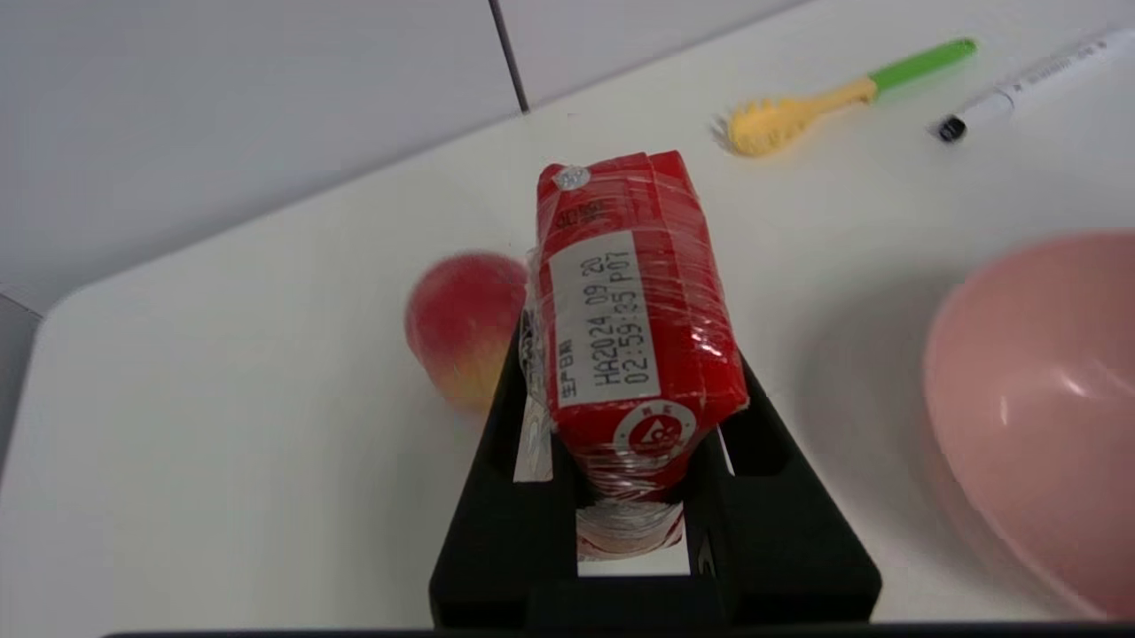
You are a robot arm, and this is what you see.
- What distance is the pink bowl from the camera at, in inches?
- It's 9.5in away.
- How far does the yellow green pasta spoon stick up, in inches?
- It's 0.7in tall.
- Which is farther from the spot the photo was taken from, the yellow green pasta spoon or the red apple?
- The yellow green pasta spoon is farther.
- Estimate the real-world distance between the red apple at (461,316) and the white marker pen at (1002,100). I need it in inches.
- I get 13.4in.
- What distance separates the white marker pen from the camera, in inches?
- Somewhere near 13.2in.
